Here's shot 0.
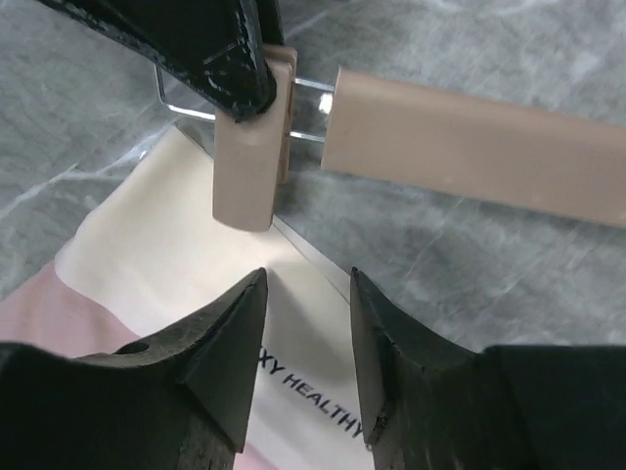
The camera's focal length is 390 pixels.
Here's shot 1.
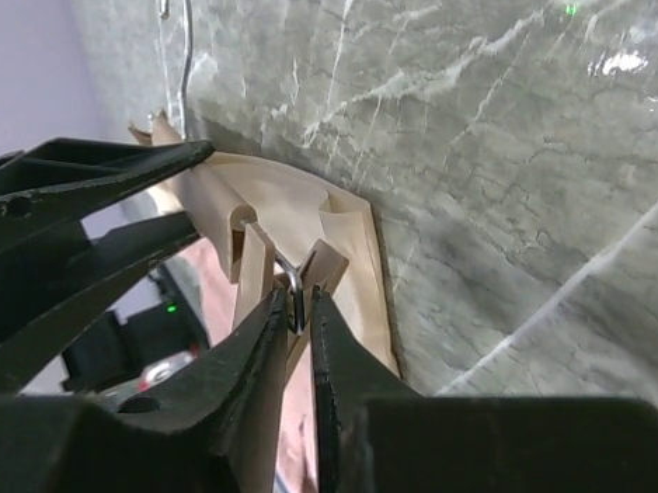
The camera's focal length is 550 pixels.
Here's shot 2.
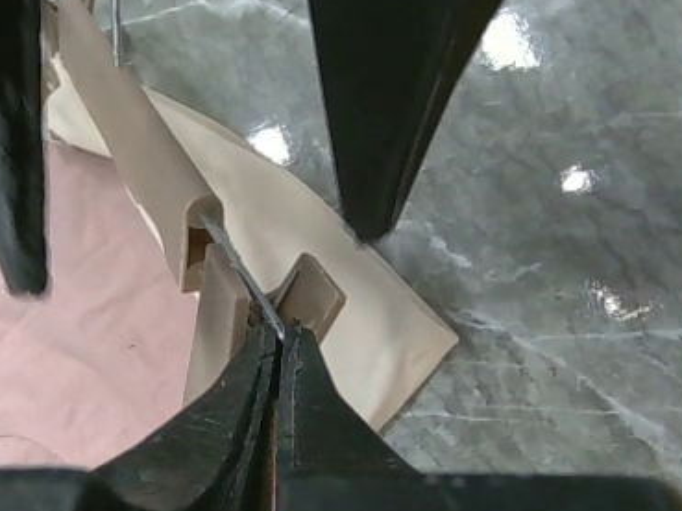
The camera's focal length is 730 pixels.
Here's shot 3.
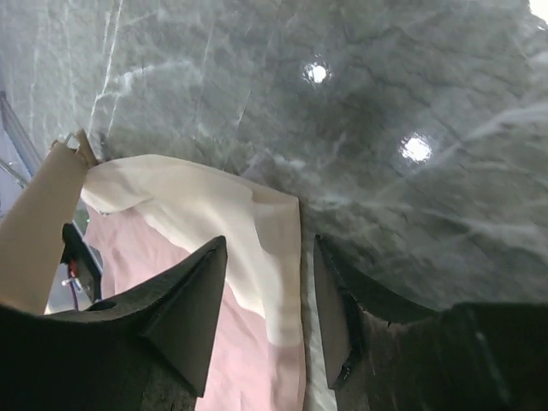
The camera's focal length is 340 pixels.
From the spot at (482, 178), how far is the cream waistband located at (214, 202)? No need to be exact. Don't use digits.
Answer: Thirteen centimetres
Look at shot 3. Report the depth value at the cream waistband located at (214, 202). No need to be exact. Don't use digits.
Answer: Nineteen centimetres
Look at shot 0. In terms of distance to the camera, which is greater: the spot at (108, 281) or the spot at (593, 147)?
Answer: The spot at (108, 281)
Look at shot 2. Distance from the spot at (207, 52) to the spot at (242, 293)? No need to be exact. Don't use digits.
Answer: Twenty-two centimetres
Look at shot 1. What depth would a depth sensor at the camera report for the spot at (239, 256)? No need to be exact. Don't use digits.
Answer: Twenty centimetres
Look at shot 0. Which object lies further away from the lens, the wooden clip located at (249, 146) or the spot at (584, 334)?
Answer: The spot at (584, 334)
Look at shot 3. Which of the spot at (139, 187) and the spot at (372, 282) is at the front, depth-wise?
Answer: The spot at (372, 282)
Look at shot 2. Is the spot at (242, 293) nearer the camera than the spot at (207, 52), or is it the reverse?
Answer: The spot at (242, 293)
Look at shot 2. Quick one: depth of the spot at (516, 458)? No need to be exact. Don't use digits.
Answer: Twenty-five centimetres
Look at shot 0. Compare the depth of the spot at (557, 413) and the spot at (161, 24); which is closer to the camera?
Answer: The spot at (557, 413)
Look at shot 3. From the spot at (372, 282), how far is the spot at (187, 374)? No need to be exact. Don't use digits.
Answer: Six centimetres
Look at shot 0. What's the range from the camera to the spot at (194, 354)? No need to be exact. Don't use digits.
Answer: Seven centimetres
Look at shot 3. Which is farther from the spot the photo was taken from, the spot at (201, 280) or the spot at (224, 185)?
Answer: The spot at (224, 185)
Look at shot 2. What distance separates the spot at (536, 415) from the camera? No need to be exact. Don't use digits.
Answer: Twenty-five centimetres
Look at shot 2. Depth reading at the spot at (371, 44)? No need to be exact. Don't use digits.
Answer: Sixteen centimetres
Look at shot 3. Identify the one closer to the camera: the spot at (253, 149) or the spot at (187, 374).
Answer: The spot at (187, 374)
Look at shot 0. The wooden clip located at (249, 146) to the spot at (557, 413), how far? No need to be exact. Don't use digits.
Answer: Ten centimetres
